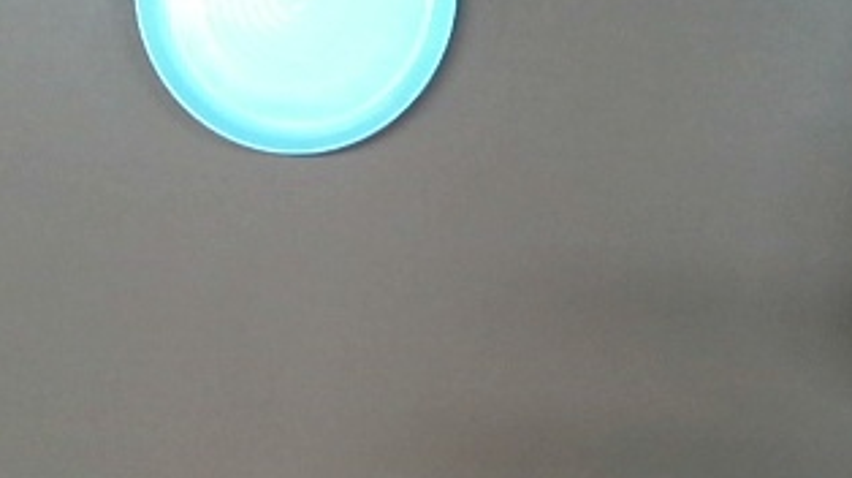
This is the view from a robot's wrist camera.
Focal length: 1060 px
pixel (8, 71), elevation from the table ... 0.0 cm
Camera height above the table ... 64.1 cm
